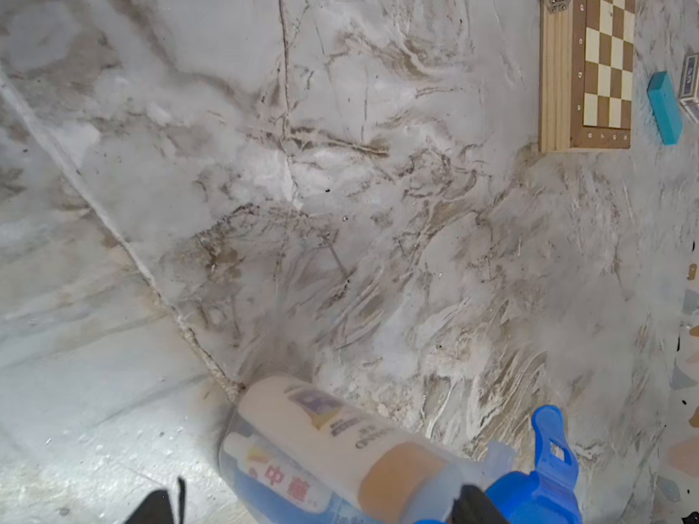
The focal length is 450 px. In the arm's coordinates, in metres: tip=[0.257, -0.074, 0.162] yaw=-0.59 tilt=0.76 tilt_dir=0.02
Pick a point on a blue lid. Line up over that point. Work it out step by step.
Blue lid: at (536, 500)
Going straight down, the gripper lands at: (125, 352)
Gap right in the picture ~ 0.098 m
Gap up in the picture ~ -0.034 m
Picture right, in the arm's axes = (cos(yaw), sin(yaw)) = (cos(-0.59), sin(-0.59)) = (0.831, -0.556)
Picture up, in the arm's axes = (-sin(yaw), cos(yaw)) = (0.556, 0.831)
Move = gap right * picture right + gap up * picture up = 0.098 * (0.831, -0.556) + (-0.034) * (0.556, 0.831) = (0.063, -0.083) m
Target = tip + move = (0.257, -0.074) + (0.063, -0.083) = (0.320, -0.157) m
Length of the move = sqrt(0.063**2 + (-0.083)**2) = 0.104 m
Lined up before the move (within 0.02 m)? 0.104 >= 0.02, so no
